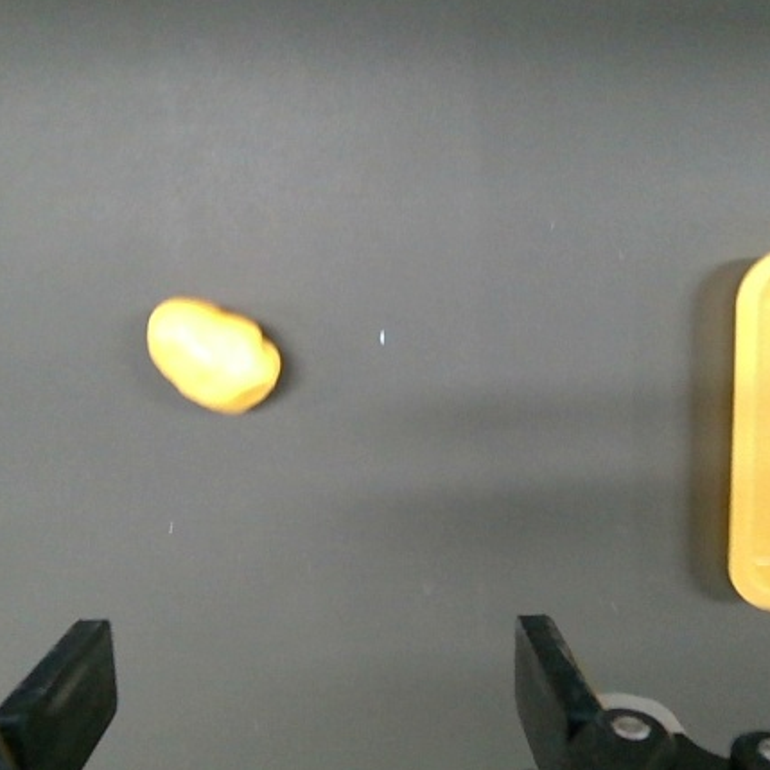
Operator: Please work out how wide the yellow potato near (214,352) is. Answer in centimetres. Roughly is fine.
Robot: approx. 6 cm
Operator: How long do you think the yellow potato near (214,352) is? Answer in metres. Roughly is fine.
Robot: approx. 0.09 m
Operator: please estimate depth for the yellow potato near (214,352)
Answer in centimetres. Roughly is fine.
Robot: approx. 46 cm
